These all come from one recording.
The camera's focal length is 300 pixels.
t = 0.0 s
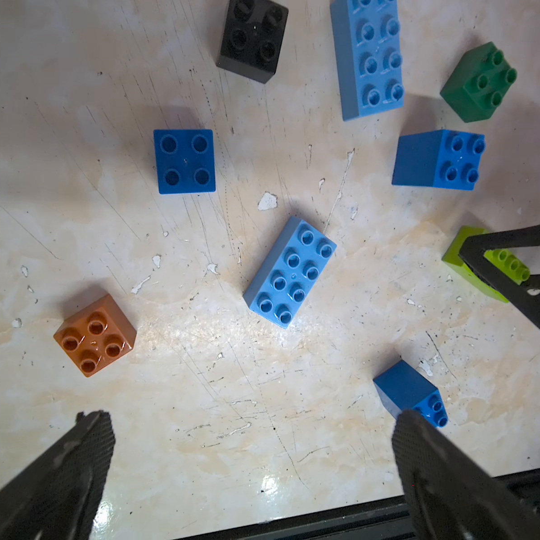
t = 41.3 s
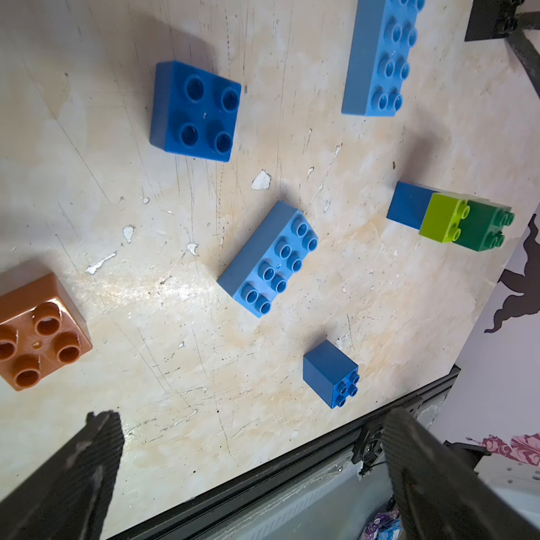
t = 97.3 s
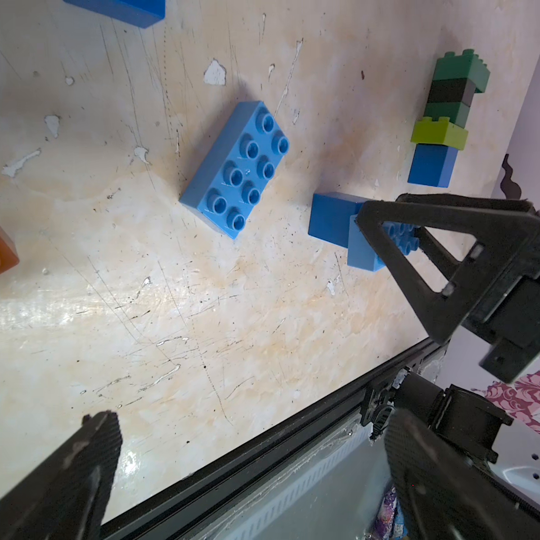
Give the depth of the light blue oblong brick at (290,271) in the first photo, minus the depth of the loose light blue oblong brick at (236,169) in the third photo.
4.3 centimetres.
